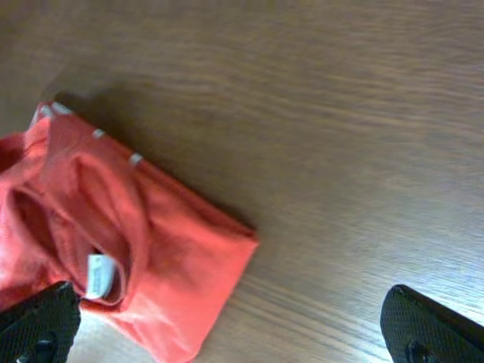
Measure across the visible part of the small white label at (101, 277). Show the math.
Physical size ≈ 1.9 cm
Opposite edges: (87, 276), (112, 278)
Size in the image = √((112 - 87)² + (278 - 276)²) = 25 px
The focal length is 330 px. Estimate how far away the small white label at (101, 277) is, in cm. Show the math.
Depth = focal length × physical size / size in the image = 330 × 1.9 / 25 = 25.1 cm
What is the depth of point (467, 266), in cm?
21.7
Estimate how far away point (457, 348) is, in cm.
6.5
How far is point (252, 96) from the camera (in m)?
0.24
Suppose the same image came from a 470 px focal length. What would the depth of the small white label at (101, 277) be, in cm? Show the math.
Depth = focal length × physical size / size in the image = 470 × 1.9 / 25 = 35.7 cm
